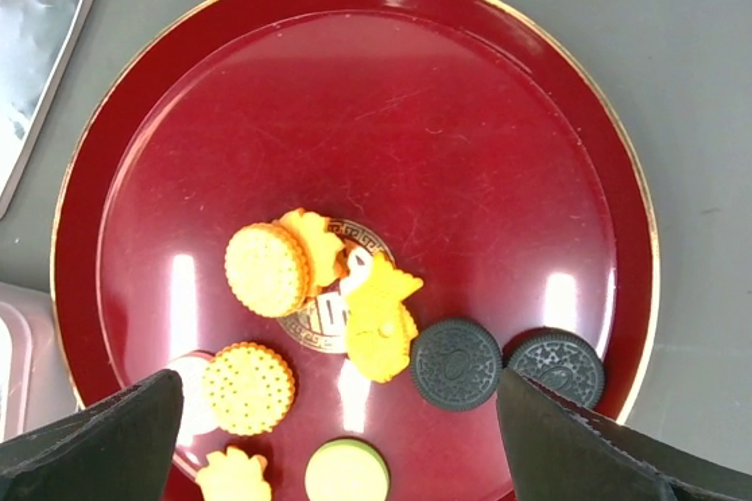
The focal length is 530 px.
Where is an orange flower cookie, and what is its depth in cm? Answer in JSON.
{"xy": [236, 492], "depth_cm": 28.3}
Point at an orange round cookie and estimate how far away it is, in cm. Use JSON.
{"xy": [266, 260], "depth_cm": 25.9}
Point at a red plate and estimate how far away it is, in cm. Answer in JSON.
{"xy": [407, 109], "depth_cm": 26.3}
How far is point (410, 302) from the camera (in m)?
0.27
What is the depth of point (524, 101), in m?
0.25
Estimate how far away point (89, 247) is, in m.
0.30
